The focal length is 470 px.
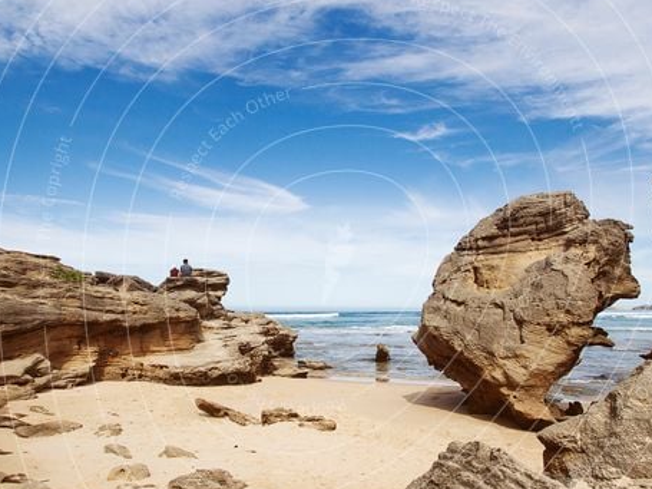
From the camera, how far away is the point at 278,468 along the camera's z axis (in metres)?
10.0

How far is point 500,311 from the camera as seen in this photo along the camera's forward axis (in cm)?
1564

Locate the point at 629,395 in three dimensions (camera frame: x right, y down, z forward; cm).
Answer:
(417, 208, 616)

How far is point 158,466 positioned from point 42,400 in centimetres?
733

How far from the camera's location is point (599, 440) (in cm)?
582

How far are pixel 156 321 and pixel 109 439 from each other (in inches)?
383

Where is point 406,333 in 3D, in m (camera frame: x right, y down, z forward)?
(10.86, 12.23, 62.18)

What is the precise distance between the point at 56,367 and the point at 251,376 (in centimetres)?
803

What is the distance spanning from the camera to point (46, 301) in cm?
1766

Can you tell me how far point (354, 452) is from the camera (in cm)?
1162

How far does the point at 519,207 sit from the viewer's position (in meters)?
18.3

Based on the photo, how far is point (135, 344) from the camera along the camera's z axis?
20.3 meters

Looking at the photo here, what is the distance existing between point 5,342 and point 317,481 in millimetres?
12790

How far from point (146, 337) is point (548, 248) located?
1696cm

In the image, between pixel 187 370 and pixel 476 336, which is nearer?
pixel 476 336

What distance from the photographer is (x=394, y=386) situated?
76.9 ft

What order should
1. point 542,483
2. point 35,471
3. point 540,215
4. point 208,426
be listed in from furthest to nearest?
point 540,215 → point 208,426 → point 35,471 → point 542,483

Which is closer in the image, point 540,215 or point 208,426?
point 208,426

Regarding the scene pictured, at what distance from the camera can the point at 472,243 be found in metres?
18.9

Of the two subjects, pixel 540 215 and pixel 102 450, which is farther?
pixel 540 215

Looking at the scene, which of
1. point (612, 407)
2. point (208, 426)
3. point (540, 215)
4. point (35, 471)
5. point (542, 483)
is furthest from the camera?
point (540, 215)

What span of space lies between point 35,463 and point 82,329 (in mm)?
9727

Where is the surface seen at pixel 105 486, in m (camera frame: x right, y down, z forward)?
(-4.17, 4.60, 8.51)
